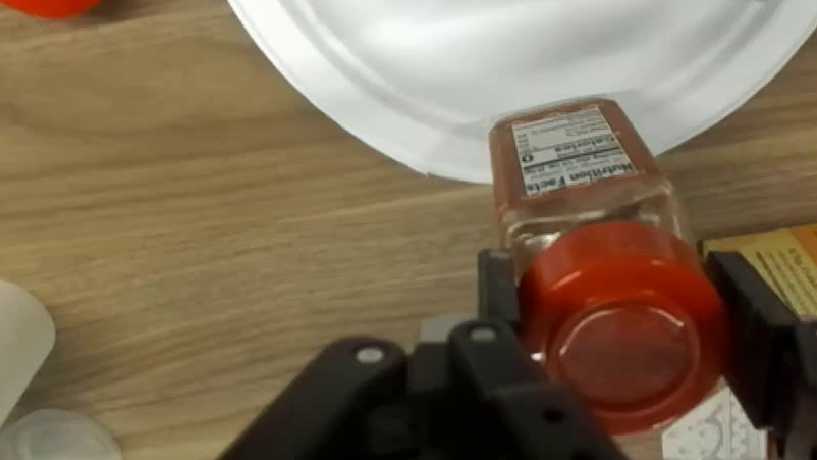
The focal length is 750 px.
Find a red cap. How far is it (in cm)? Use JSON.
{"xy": [624, 316], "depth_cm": 14.4}
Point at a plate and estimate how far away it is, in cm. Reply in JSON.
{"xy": [561, 20], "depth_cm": 26.8}
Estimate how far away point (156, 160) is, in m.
0.295
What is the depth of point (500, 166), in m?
0.203
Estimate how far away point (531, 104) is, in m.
0.276
